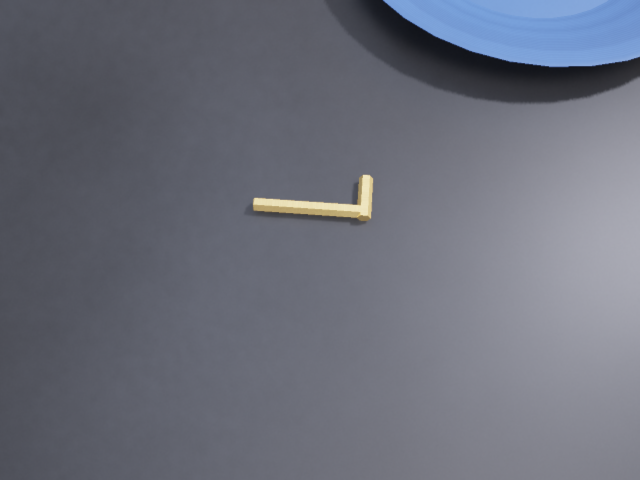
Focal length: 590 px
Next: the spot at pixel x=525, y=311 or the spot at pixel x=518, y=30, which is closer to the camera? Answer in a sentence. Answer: The spot at pixel x=525, y=311 is nearer.
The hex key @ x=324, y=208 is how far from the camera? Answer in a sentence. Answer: It's about 10.3 in away.
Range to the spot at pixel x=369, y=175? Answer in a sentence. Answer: It's 10.6 in away.
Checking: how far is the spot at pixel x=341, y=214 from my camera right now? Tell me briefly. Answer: About 10.3 in.
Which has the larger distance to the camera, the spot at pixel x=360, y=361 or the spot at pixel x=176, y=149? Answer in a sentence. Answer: The spot at pixel x=176, y=149 is more distant.
